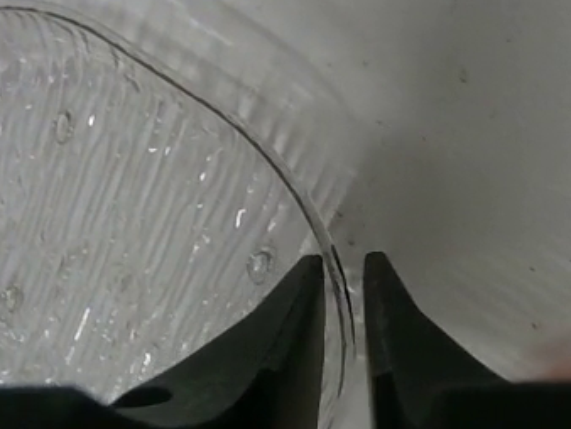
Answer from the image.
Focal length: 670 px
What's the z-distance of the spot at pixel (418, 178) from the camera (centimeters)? 14.4
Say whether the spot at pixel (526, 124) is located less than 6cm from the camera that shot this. No
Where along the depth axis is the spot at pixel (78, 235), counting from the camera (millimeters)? 197
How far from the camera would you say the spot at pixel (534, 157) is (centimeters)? 13.0
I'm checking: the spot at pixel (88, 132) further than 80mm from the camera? Yes
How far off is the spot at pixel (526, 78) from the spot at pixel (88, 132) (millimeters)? 114
